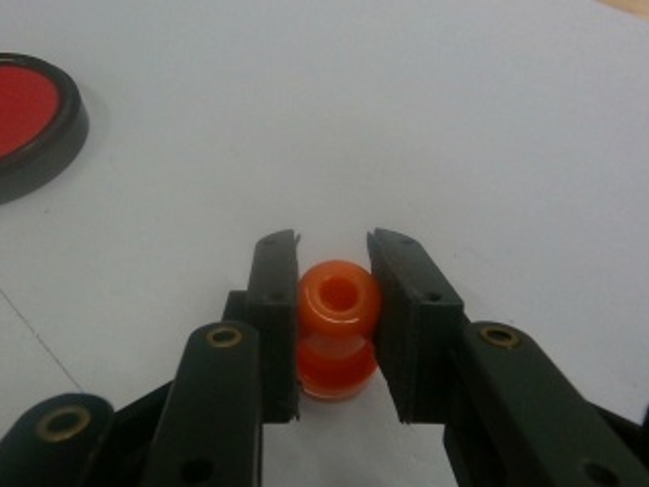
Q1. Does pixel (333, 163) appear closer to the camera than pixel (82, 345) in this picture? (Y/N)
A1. N

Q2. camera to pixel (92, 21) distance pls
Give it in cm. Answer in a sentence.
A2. The picture puts pixel (92, 21) at a depth of 20.1 cm.

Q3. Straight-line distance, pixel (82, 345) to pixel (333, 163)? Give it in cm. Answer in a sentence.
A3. The distance of pixel (82, 345) from pixel (333, 163) is about 10.1 cm.

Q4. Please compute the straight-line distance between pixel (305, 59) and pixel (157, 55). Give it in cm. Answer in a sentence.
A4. Measured in 3D, the distance from pixel (305, 59) to pixel (157, 55) is 6.5 cm.

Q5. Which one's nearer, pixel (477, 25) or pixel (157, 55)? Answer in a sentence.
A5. Between pixel (477, 25) and pixel (157, 55), the one closer to the camera is pixel (157, 55).

